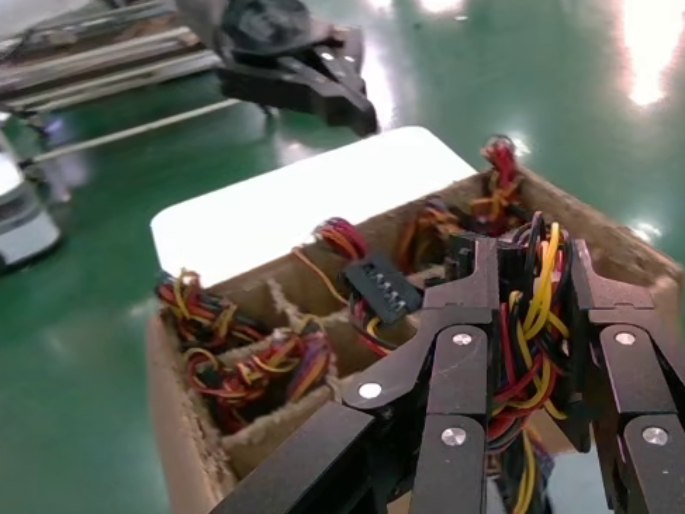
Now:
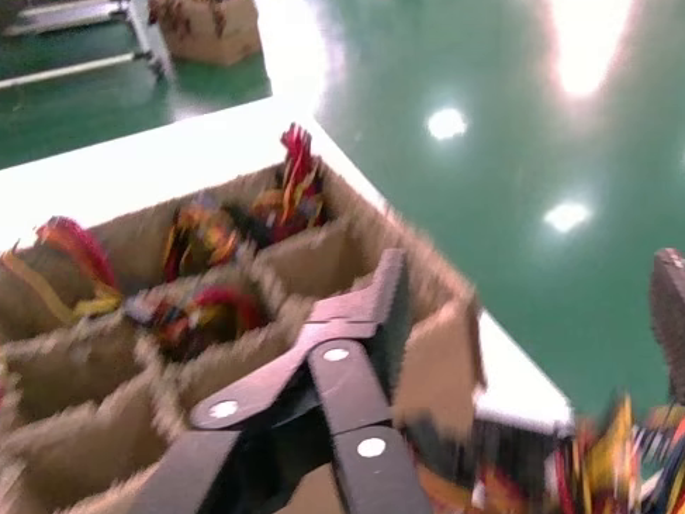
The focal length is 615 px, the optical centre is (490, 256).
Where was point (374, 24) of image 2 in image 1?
[444, 54]
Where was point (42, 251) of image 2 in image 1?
[321, 247]
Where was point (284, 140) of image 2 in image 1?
[492, 151]
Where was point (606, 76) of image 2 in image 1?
[681, 89]
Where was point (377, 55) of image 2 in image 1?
[457, 83]
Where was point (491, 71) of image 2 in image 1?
[567, 91]
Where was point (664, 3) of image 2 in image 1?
out of view
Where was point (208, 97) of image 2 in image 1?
[306, 131]
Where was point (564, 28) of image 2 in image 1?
[634, 46]
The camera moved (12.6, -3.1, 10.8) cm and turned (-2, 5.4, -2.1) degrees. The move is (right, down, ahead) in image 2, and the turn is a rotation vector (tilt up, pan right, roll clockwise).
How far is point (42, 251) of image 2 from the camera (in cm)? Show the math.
In image 1: (321, 247)
Lens distortion: small
Corrected for the turn = (321, 247) rotated by (2, -5.4, 2.1) degrees = (257, 217)
Parallax in x = 257 - 42 = 215 px
Pixels from centre = 257 - 490 = -233 px
Depth = (focal length × move right - pixels from centre × move ahead) / parallax = (615 × 12.6 - (-233) × 10.8) / 215 = (7749 - (-2516.4)) / 215 = 10265.4 / 215 = 47.7 cm
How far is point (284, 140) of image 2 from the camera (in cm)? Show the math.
In image 1: (492, 151)
Lens distortion: small
Corrected for the turn = (492, 151) rotated by (2, -5.4, 2.1) degrees = (438, 127)
Parallax in x = 438 - 284 = 154 px
Pixels from centre = 438 - 490 = -52 px
Depth = (focal length × move right - pixels from centre × move ahead) / parallax = (615 × 12.6 - (-52) × 10.8) / 154 = (7749 - (-561.6)) / 154 = 8310.6 / 154 = 54.0 cm
